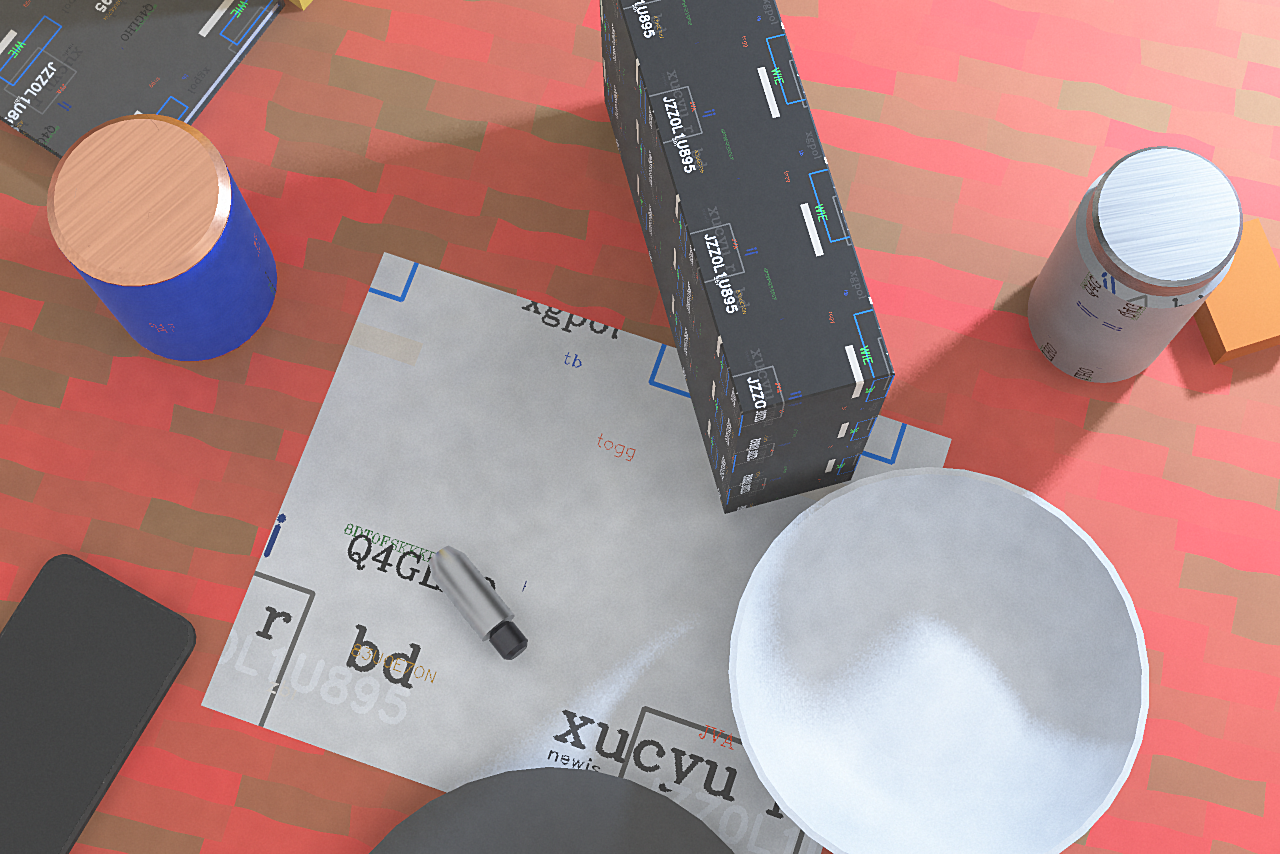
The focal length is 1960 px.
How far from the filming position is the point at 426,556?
85.7 cm

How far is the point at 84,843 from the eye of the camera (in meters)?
0.82

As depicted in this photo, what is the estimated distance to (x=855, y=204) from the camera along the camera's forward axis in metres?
0.90

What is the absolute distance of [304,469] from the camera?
34.14 inches

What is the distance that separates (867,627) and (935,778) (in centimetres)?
6.9

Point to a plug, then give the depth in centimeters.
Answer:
(477, 601), 83.3 centimeters

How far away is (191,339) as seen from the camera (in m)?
0.85

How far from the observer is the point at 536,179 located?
0.90 meters

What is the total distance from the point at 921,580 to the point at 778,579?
6.8cm

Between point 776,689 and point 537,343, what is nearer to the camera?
point 776,689

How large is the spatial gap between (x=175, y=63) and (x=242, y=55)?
0.03 m

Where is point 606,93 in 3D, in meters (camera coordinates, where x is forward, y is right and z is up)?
(0.893, -0.015, 0.152)

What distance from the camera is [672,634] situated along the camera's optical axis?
847mm

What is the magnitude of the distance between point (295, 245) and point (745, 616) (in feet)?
0.89

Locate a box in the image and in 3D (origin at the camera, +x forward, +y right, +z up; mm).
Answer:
[745,242], at (722, 39, 68)

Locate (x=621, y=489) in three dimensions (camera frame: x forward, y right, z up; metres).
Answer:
(0.864, -0.008, -0.028)

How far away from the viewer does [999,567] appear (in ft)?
2.76

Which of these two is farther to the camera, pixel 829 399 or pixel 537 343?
pixel 537 343

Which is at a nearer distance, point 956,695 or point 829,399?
point 829,399
